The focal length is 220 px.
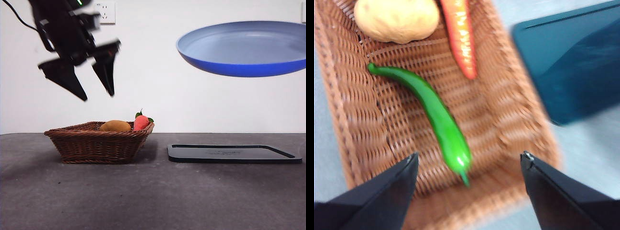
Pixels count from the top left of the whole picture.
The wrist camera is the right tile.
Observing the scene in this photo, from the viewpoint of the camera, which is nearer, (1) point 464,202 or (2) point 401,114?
(1) point 464,202

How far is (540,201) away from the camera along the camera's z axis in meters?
0.106

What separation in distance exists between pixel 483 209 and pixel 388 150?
0.117 m

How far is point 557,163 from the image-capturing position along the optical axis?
0.219 m

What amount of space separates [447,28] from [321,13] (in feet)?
0.460

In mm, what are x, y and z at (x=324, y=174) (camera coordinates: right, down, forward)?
(-159, 65, 238)

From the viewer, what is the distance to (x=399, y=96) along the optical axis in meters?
0.261

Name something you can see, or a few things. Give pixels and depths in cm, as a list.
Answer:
- pepper (439, 115): 23.1 cm
- wicker basket (356, 129): 20.1 cm
- red-orange carrot (460, 36): 26.0 cm

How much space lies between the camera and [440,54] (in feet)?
0.928

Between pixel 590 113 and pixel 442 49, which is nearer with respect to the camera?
pixel 442 49

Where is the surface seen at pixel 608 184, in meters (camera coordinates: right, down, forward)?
(0.180, 0.090, 0.286)

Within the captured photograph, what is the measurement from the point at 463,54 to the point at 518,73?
72mm

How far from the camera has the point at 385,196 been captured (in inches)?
3.54

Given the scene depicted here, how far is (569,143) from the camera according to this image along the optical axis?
29.2 cm

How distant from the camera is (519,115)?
0.245m

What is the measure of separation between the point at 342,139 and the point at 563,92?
0.276 meters

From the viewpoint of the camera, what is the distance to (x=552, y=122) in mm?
296

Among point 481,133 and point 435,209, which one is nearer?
point 435,209
